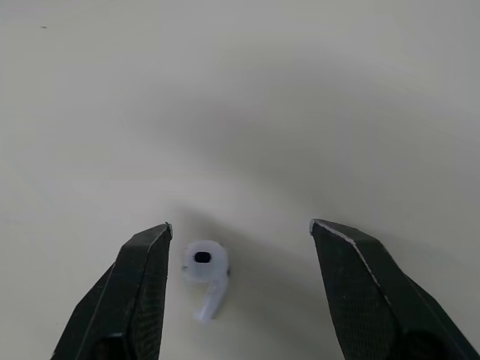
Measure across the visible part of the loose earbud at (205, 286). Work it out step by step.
Actual size ≈ 2.9 cm
Edges: (205, 239), (205, 322)
Apparent size = 322 − 239 = 83 px
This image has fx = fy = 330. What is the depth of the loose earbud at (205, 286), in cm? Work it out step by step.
Distance from the camera = focal length × actual size / apparent size = 330 × 2.9 / 83 = 11.5 cm
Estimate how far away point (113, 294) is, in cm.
6.5
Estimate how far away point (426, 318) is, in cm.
6.1
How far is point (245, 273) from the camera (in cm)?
11.6
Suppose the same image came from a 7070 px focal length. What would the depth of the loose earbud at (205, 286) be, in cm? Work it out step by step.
Distance from the camera = focal length × actual size / apparent size = 7070 × 2.9 / 83 = 247.0 cm
